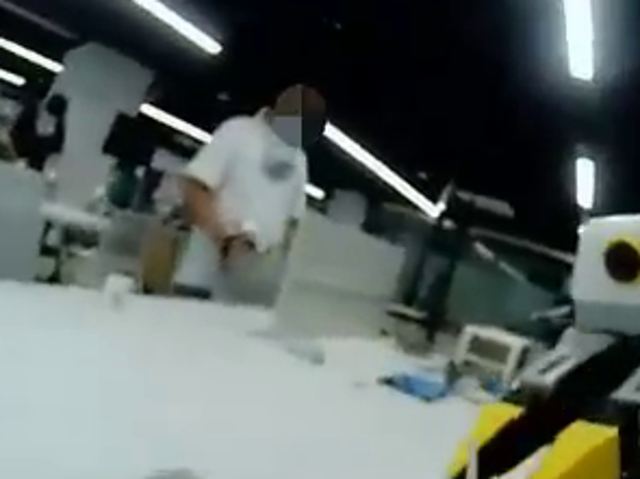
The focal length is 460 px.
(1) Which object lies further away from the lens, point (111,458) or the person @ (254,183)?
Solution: person @ (254,183)
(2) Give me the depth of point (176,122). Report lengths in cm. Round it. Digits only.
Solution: 543
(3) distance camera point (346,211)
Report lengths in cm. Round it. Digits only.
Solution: 564
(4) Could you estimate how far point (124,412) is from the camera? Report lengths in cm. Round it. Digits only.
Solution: 56
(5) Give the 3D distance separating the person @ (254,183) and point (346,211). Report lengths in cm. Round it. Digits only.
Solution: 391
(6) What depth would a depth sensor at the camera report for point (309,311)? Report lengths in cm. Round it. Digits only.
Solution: 141
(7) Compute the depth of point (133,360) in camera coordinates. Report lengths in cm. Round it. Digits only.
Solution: 77
